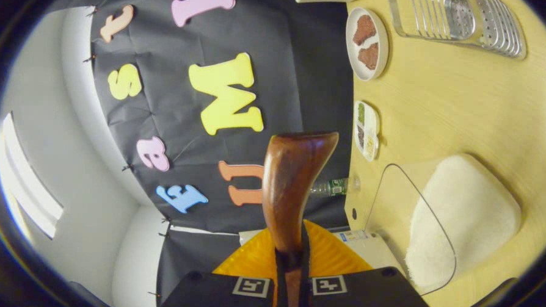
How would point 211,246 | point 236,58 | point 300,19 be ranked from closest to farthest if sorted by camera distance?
1. point 300,19
2. point 236,58
3. point 211,246

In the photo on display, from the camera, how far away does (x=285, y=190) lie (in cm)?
7.8

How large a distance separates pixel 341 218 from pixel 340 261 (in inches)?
42.87

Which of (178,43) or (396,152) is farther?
(178,43)

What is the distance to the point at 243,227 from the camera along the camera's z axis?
3.687 ft

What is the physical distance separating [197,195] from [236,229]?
0.343m

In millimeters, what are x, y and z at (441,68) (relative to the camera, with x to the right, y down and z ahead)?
(248, -140, 178)

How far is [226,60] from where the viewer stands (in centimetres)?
65.7

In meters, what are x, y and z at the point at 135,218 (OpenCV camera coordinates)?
(-1.770, 0.966, 1.892)

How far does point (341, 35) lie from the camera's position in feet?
1.748

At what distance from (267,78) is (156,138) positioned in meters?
0.699

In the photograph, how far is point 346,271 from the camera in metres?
0.069

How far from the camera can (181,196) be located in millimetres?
1121

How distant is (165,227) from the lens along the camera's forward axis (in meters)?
1.277

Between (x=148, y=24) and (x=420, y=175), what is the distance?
114.5 cm

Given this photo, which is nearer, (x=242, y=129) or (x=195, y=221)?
(x=242, y=129)

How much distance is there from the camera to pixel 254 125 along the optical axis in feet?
2.668

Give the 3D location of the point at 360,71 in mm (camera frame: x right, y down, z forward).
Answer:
(232, -247, 441)

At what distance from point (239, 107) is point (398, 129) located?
607 mm

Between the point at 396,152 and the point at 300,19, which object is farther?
the point at 300,19

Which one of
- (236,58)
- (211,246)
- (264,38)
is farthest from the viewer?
(211,246)

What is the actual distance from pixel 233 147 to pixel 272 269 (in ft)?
2.743

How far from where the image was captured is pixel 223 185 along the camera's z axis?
1.016 m
